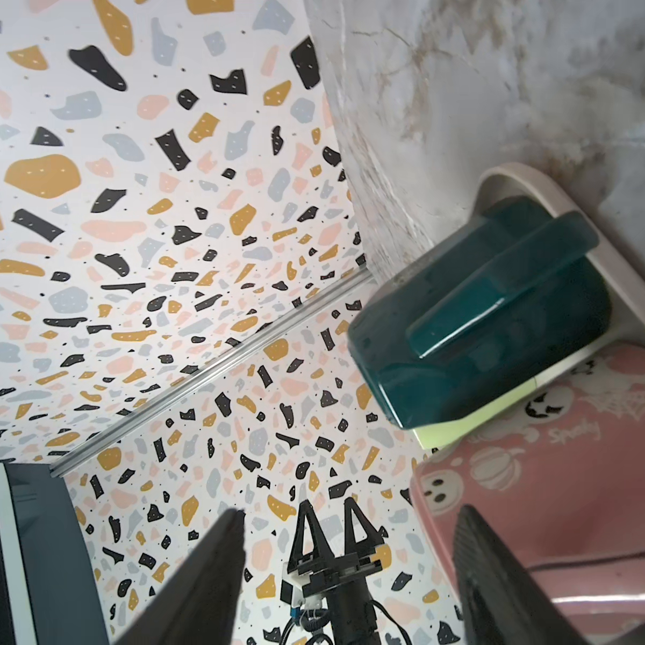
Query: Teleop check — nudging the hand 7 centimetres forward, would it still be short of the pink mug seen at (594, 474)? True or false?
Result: False.
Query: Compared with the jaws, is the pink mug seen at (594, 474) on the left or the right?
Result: Right.
